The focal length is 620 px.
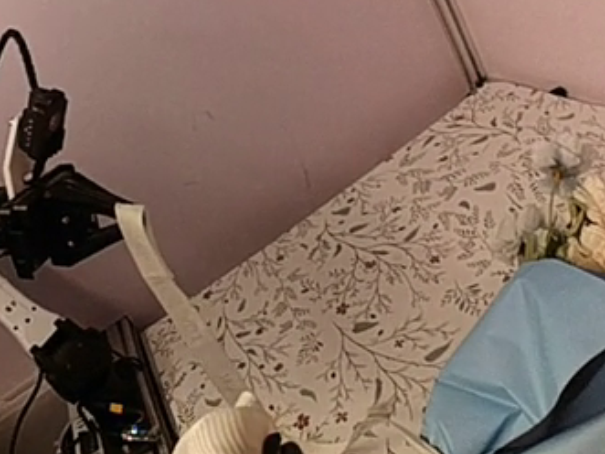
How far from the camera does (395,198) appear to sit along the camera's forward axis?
2.904ft

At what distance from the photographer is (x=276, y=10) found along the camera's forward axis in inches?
35.61

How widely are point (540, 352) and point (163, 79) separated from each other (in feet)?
2.14

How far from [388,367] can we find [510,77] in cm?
57.9

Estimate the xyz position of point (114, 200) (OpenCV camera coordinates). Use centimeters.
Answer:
(-14.8, -1.9, 47.5)

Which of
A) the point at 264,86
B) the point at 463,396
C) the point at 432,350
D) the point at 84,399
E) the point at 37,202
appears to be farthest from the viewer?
the point at 264,86

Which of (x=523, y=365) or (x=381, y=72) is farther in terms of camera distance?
(x=381, y=72)

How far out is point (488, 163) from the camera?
0.83 meters

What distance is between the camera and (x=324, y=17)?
939 mm

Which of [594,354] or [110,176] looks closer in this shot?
[594,354]

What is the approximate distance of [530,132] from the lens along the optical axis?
2.769ft

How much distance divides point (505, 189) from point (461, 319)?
21.3 centimetres

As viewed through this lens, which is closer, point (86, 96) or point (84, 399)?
point (84, 399)

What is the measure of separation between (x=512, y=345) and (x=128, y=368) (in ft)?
1.80

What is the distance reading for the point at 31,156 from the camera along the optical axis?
0.45 m

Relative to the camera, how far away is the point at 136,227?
46.7 centimetres

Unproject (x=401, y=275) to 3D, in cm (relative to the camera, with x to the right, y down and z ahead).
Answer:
(12.0, 6.0, 75.4)

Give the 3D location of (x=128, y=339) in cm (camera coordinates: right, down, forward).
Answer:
(-26.4, 17.7, 92.8)

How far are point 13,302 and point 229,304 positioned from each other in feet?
0.99

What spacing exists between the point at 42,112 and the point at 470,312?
46.8 cm

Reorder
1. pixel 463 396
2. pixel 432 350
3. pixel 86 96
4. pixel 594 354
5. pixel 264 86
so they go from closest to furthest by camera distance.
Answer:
pixel 594 354 → pixel 463 396 → pixel 432 350 → pixel 86 96 → pixel 264 86

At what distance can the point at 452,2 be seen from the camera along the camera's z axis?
993 millimetres

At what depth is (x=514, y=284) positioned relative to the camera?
51.1cm
